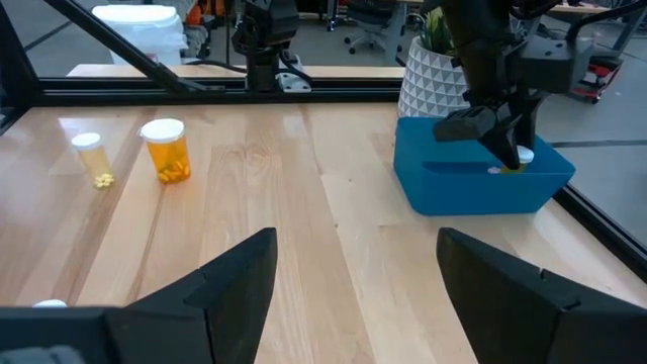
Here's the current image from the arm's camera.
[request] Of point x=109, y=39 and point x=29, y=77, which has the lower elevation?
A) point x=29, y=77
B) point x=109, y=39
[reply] A
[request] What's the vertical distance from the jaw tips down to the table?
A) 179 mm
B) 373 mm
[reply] A
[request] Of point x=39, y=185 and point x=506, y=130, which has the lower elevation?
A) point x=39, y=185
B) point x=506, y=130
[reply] A
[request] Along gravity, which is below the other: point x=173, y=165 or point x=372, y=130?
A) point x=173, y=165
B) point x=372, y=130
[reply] B
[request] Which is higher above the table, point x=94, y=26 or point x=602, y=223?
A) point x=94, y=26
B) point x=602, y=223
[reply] A
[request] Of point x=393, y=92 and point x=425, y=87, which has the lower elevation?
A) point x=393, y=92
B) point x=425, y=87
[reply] A
